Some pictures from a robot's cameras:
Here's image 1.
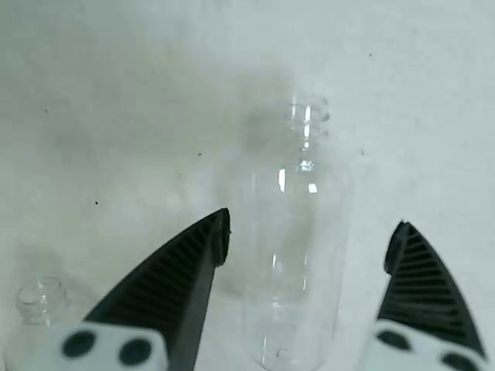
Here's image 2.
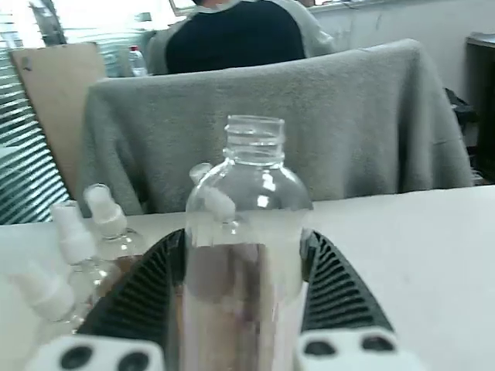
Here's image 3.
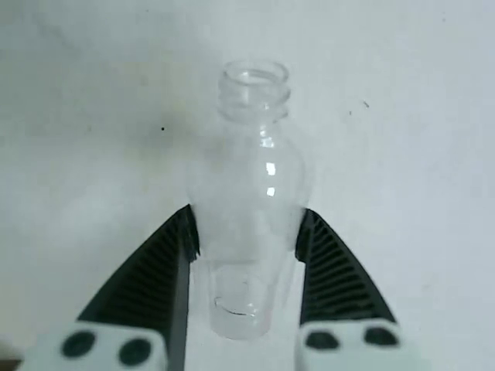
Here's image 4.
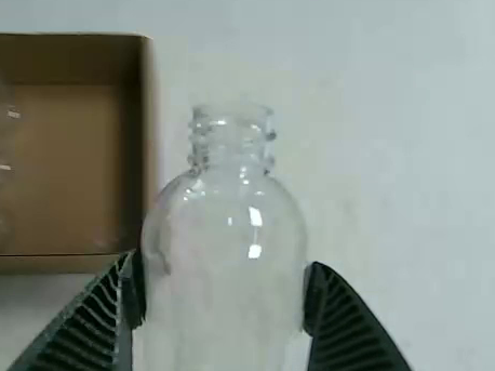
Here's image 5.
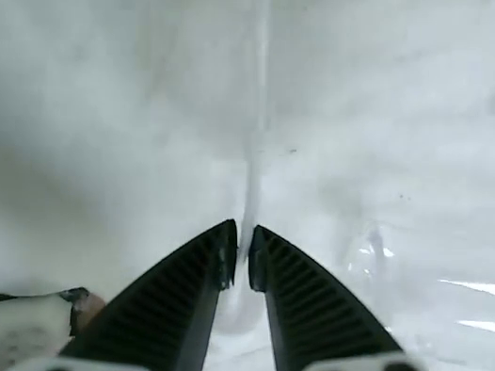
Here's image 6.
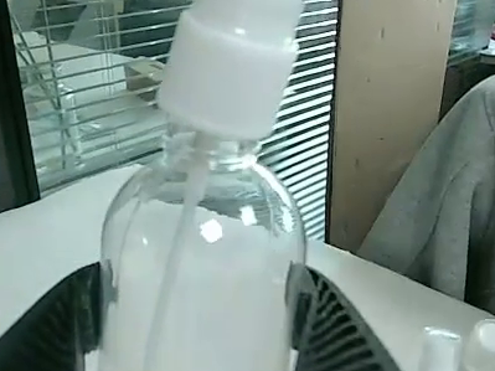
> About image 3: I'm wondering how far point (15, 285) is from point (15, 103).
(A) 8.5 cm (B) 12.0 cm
A
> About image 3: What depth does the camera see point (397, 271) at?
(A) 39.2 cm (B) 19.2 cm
B
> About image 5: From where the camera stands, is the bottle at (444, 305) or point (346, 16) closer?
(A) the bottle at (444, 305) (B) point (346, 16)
B
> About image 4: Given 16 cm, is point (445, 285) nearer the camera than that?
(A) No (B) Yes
A
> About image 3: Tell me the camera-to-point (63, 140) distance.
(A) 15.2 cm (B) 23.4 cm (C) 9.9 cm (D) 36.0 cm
A
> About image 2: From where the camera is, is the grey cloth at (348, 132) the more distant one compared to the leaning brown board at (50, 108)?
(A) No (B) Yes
A
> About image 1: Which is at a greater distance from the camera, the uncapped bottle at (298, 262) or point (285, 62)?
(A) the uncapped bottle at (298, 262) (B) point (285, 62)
A
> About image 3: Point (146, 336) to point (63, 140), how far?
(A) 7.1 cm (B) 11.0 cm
B
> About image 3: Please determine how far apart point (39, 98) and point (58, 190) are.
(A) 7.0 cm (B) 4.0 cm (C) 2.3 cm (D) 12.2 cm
B
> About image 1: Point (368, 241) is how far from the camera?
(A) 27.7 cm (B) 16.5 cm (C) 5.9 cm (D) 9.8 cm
B
